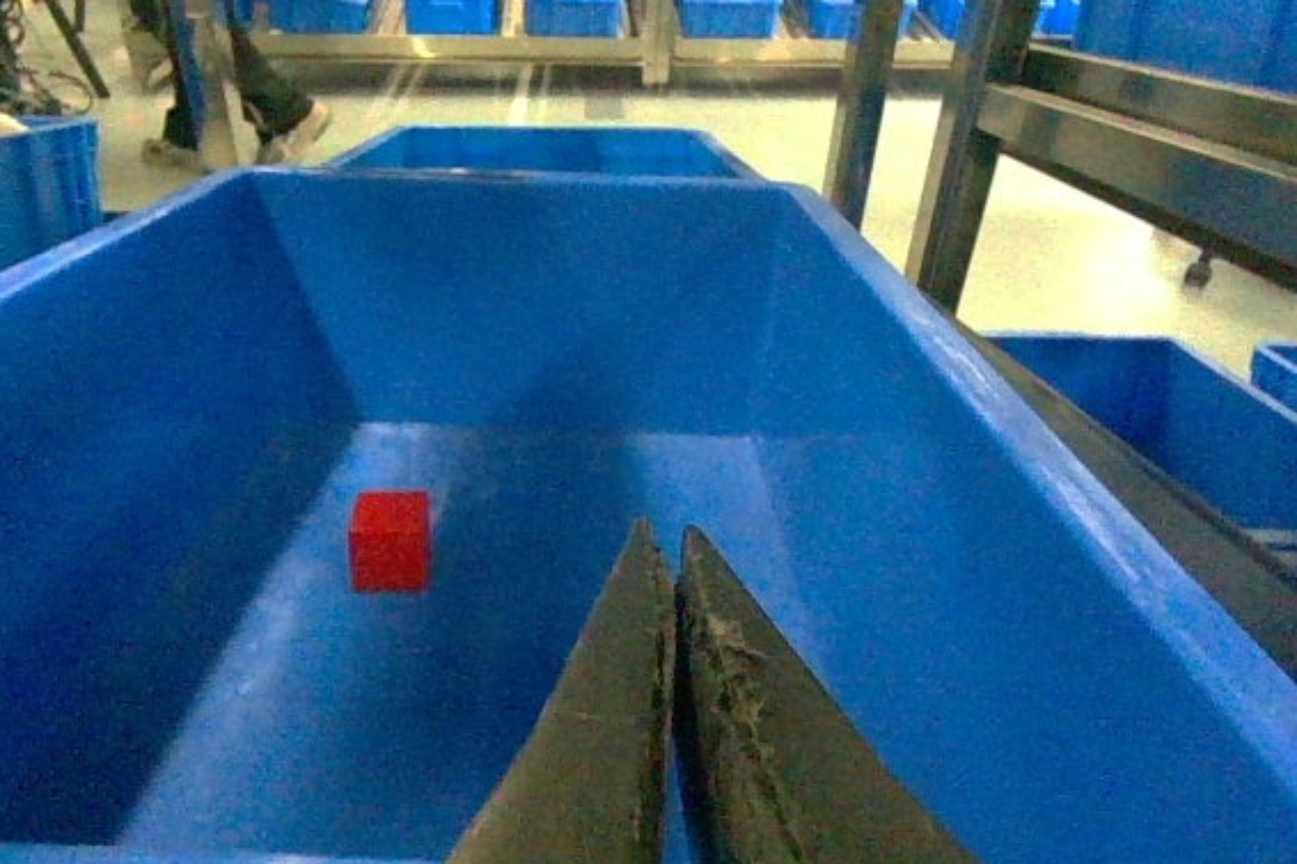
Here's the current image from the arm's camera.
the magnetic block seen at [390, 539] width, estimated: 4 centimeters
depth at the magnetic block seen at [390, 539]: 43 centimeters
